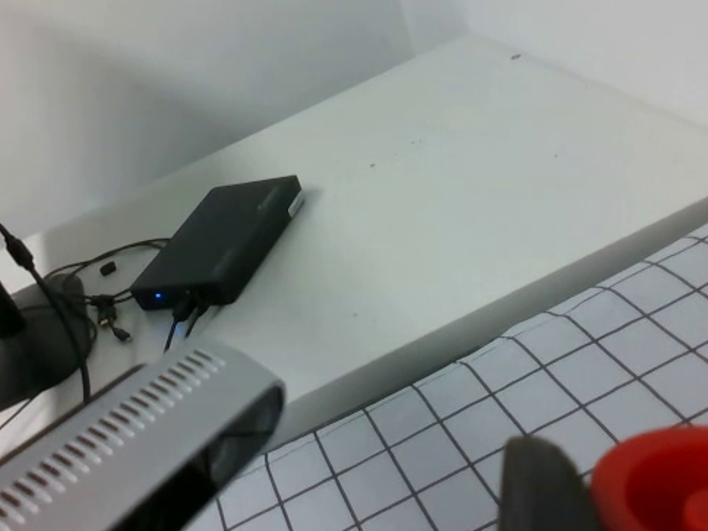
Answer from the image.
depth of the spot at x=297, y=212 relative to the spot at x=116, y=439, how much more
Approximately 76.6 centimetres
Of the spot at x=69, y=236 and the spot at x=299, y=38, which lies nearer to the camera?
The spot at x=69, y=236
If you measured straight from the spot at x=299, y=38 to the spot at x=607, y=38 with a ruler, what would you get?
Approximately 54.7 centimetres
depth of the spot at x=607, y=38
Approximately 87.3 centimetres
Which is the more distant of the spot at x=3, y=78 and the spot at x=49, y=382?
The spot at x=3, y=78
